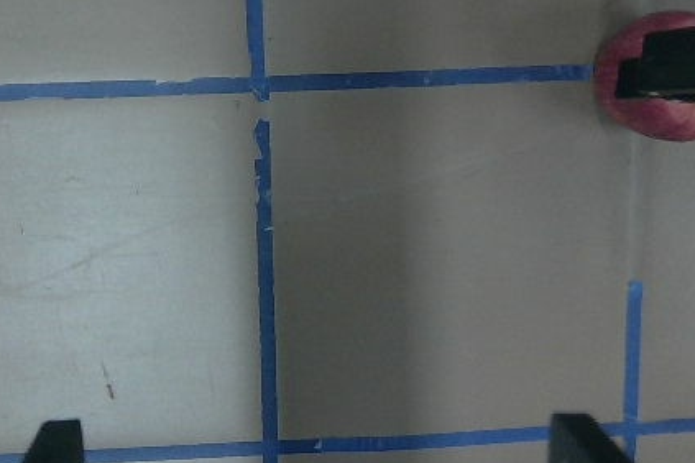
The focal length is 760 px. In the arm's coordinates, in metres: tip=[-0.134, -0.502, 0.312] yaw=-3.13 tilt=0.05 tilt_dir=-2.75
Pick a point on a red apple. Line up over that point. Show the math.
Red apple: pixel (671, 120)
Going straight down, the gripper lands at: (254, 202)
Error right in the picture ≈ 0.230 m
Error up in the picture ≈ 0.049 m
Picture right, in the arm's axes = (cos(yaw), sin(yaw)) = (cos(-3.13), sin(-3.13)) = (-1.000, -0.012)
Picture up, in the arm's axes = (-sin(yaw), cos(yaw)) = (0.012, -1.000)
Move = error right × picture right + error up × picture up = 0.230 × (-1.000, -0.012) + 0.049 × (0.012, -1.000) = (-0.229, -0.052) m
Goal = tip + move = (-0.134, -0.502) + (-0.229, -0.052) = (-0.363, -0.554) m
Length of the move = √((-0.229)² + (-0.052)²) = 0.235 m
Lined up already (within 0.02 m)? 0.235 ≥ 0.02, so no
